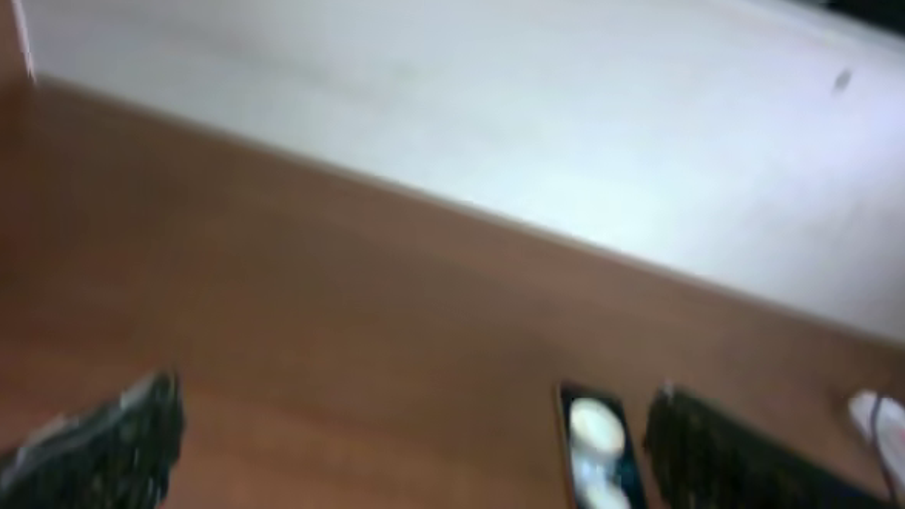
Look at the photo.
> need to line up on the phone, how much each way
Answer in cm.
15.8 cm to the right / 30.7 cm down
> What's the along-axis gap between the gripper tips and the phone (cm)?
roughly 25.5 cm
